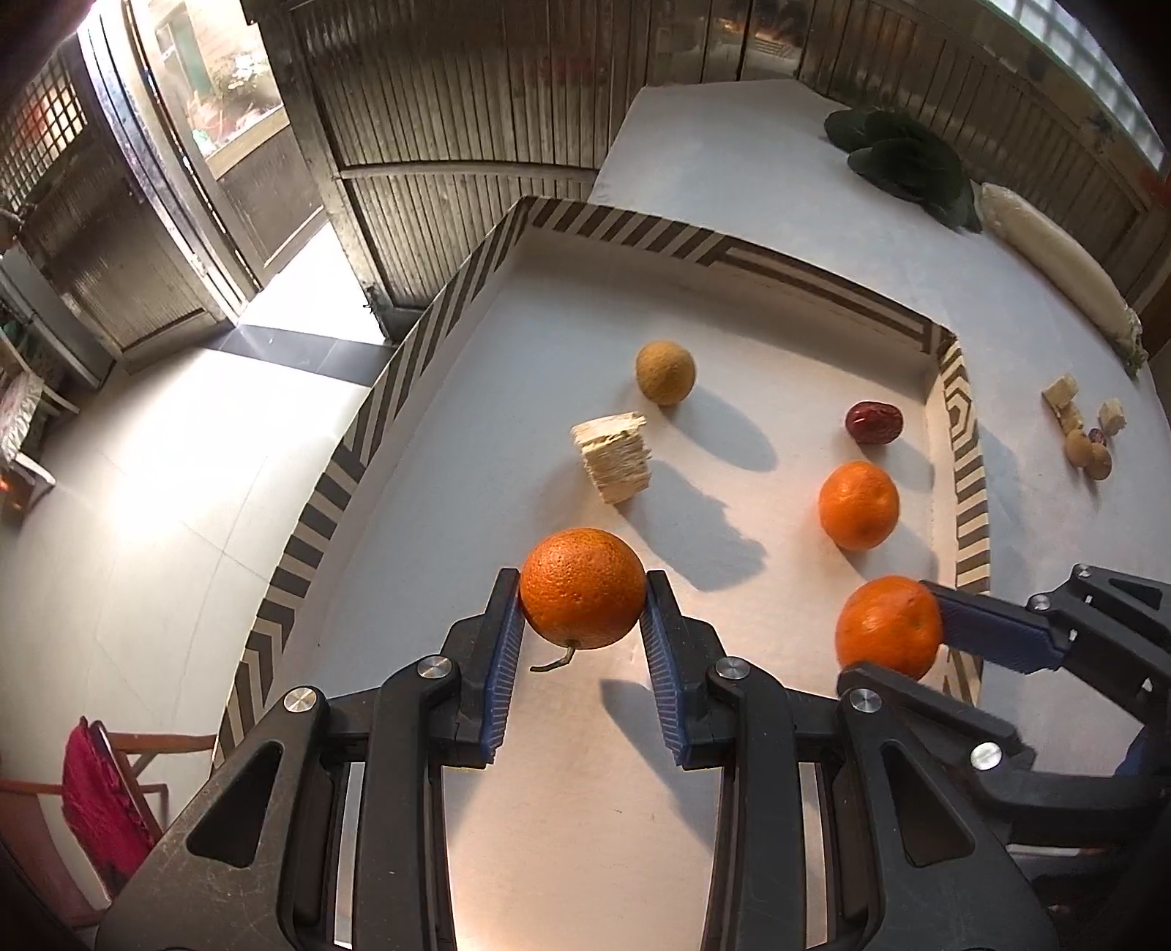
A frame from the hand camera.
Relative to the red date, is steering to the left a move away from or toward it?
Answer: away from
From the camera's view, can you rule out the pale layered block seen at (612, 456) being to the right of the red date?
Answer: yes
